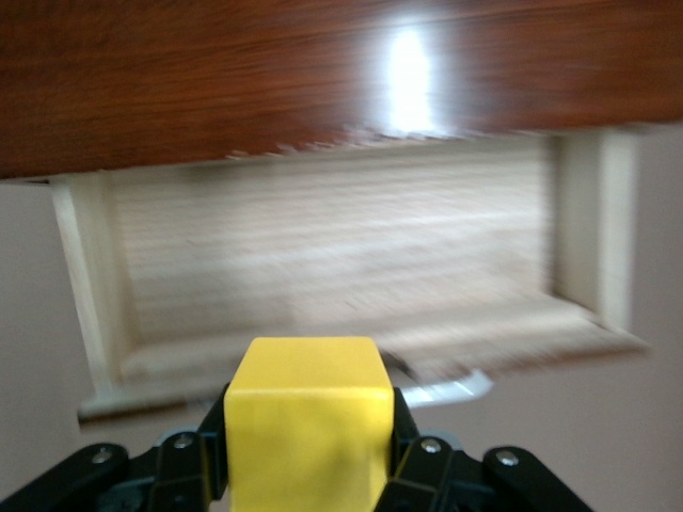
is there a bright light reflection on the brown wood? Yes, near the top.
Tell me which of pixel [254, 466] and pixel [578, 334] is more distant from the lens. Pixel [578, 334]
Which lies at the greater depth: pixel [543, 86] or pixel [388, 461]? Pixel [543, 86]
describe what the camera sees A black gripper holds a yellow block in front of an open, empty pale wood drawer under a glossy reddish-brown wooden surface.
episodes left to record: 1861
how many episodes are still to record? 1861 episodes
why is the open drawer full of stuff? It isn't full, the drawer looks empty.
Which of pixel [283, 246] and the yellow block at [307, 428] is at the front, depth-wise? The yellow block at [307, 428]
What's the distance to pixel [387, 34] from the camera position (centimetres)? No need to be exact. 17cm
